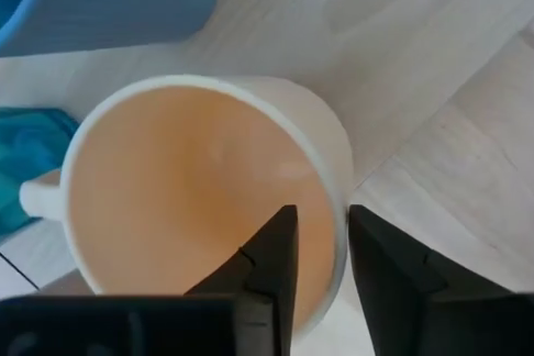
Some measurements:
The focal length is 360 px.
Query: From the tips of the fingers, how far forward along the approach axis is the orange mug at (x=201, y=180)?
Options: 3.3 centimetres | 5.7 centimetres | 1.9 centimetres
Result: 5.7 centimetres
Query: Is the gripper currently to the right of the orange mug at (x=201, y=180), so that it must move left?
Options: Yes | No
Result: Yes
